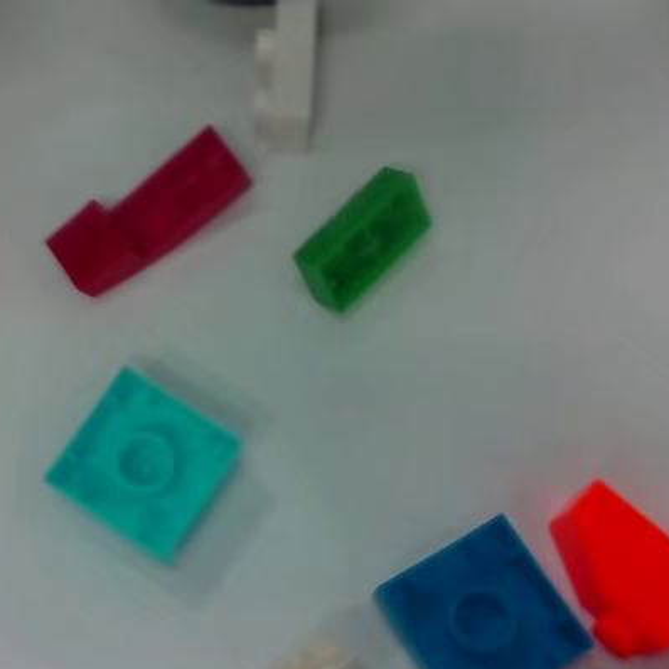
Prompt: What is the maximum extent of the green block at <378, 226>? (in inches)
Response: 1.3in

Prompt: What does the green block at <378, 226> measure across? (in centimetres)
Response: 1.7cm

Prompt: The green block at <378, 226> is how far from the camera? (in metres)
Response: 0.235m

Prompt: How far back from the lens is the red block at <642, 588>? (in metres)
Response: 0.208m

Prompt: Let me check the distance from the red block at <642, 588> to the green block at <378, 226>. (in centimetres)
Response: 9.6cm

